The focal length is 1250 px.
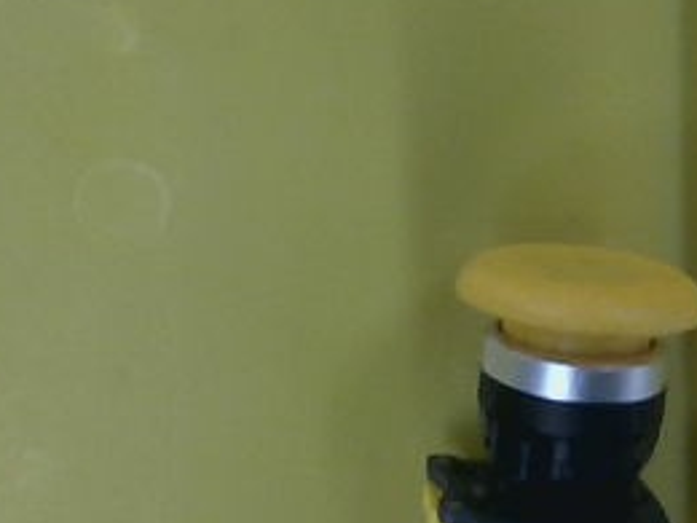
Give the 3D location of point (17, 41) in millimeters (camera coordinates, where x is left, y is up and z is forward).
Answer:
(55, 36, 206)

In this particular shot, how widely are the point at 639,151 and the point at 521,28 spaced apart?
2.9cm

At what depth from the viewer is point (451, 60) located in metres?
0.208

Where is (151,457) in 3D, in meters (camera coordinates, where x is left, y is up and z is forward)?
(0.033, -0.033, 0.218)

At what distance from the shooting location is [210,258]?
0.698 feet

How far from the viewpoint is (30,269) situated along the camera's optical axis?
0.697 feet

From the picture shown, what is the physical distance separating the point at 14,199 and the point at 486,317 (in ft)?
0.269

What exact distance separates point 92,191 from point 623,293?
0.291 feet

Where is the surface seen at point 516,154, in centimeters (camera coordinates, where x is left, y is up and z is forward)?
(-2.9, 1.8, 21.1)

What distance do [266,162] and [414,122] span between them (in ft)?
0.085

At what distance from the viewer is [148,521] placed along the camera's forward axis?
0.220m

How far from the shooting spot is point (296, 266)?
0.213m

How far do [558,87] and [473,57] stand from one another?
0.016m

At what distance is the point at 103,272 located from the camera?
21.3 centimetres

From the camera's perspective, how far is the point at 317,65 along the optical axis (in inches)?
8.18

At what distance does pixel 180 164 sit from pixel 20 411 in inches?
1.96

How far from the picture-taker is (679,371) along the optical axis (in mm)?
217

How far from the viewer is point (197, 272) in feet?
0.699
